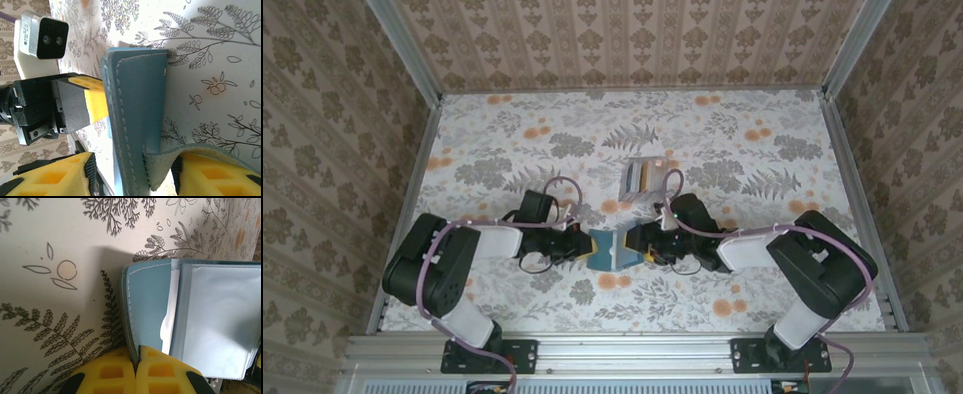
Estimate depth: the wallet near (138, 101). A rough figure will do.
8 cm.
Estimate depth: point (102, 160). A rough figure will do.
31 cm.
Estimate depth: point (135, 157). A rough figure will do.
8 cm.
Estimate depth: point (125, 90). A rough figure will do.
7 cm.
